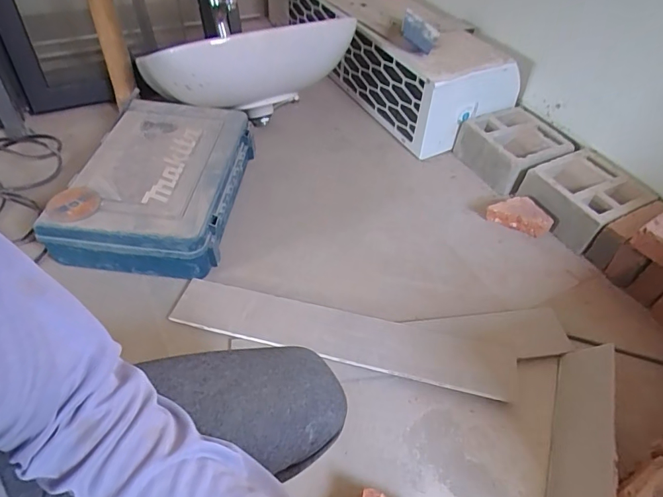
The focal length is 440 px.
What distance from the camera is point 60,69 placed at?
110.3 cm

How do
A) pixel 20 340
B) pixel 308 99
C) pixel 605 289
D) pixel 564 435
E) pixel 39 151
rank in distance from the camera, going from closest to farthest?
pixel 20 340 < pixel 564 435 < pixel 605 289 < pixel 39 151 < pixel 308 99

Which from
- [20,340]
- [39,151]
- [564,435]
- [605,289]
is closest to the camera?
[20,340]

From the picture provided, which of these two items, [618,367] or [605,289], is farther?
[605,289]

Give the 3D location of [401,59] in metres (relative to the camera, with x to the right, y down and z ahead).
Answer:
(0.159, -0.425, 0.985)

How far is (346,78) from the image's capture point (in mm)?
1228

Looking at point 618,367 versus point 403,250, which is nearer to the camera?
point 618,367

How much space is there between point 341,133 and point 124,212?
629 millimetres

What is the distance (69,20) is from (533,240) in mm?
1331

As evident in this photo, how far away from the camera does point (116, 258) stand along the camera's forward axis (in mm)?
783

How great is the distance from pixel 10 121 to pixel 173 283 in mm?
580

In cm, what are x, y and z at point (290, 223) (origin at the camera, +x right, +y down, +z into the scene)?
(-9.4, -5.7, 99.7)

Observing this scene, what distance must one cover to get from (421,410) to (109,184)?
0.688m

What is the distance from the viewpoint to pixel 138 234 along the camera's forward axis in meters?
0.751

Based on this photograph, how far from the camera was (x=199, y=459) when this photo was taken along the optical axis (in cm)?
33.8

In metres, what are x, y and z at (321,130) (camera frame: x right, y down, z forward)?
(-0.029, -0.332, 1.230)

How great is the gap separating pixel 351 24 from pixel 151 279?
2.398 feet

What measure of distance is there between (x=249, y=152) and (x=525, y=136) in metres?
0.681

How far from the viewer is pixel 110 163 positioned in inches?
33.78

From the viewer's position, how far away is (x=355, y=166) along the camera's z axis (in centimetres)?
111.4

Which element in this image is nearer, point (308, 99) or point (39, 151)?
point (39, 151)

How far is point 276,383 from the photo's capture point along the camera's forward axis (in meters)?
0.425

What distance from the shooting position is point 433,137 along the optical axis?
1.152m
